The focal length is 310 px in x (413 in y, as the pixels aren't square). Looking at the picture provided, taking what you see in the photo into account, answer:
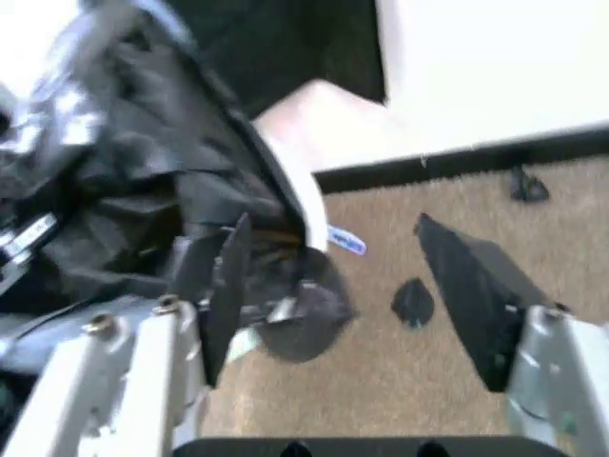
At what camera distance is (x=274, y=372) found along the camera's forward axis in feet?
1.796

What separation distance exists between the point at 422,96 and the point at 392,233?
0.183 m

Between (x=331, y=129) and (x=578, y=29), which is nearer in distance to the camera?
(x=578, y=29)

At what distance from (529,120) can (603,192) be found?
130 mm

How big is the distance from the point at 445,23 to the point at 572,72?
17.2cm

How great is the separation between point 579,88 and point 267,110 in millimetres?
436

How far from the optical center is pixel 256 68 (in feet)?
1.518

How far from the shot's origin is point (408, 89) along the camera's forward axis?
46.1 cm

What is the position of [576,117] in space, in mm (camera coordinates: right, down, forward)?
(389, -120, 427)

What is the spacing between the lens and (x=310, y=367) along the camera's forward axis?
0.525 m

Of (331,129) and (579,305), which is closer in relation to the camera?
(579,305)

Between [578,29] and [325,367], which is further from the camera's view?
[325,367]

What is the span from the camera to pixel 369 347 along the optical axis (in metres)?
0.496

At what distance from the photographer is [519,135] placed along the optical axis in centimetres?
46.4

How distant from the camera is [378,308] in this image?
51.6cm

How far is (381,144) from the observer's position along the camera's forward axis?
1.774 ft

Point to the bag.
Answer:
(143, 182)

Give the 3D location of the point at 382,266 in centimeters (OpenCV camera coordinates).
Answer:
(14.4, 4.6, 54.2)
